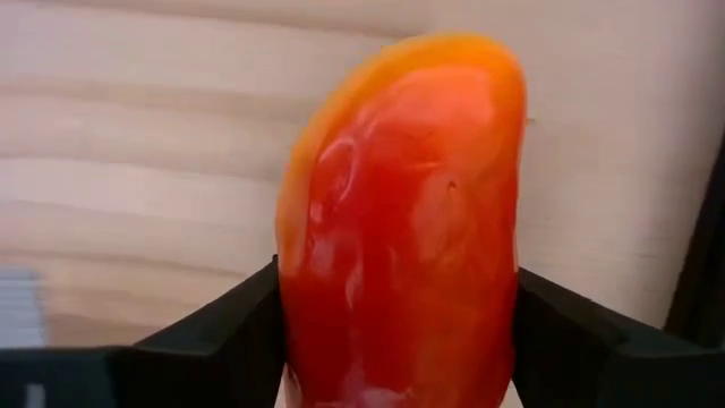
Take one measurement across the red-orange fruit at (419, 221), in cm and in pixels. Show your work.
Actual span ≈ 5.3 cm
Edges: (276, 221), (514, 221)
Span in pixels = 514 − 276 = 238 px
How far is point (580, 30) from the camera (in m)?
0.114
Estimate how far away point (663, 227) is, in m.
0.124
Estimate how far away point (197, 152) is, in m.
0.134
